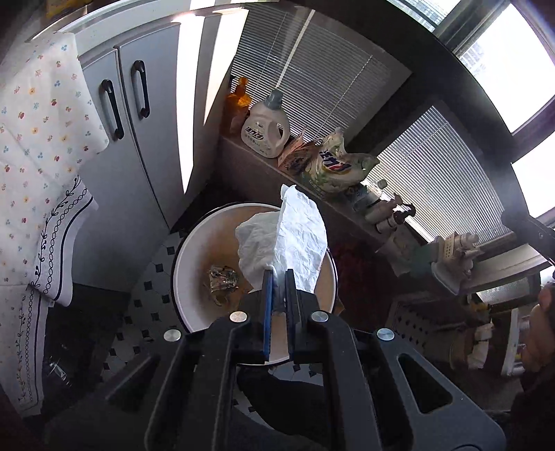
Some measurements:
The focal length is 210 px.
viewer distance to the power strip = Power strip not found
can see the crumpled white paper = 1
pixel <116, 150> observed depth = 28.9 cm
pixel <151, 173> minus the white round bin seen at <187, 250> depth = 18.6 cm
